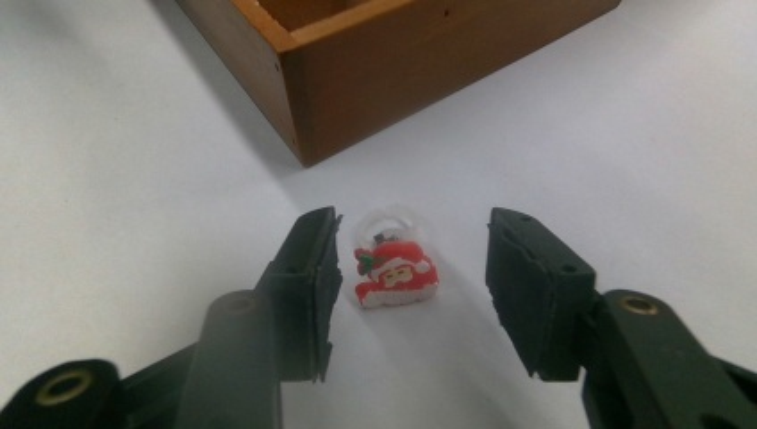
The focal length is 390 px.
Before I do anything, I need to know how wide the Santa charm at <399, 269> is. Answer: Around 2.2 cm across.
Work out how far the wooden box at <340, 65> is from the camera's viewpoint. Answer: Close to 11.8 cm.
Give an estimate of the distance between the wooden box at <340, 65> and the Santa charm at <399, 269>. Answer: It's about 6.4 cm.
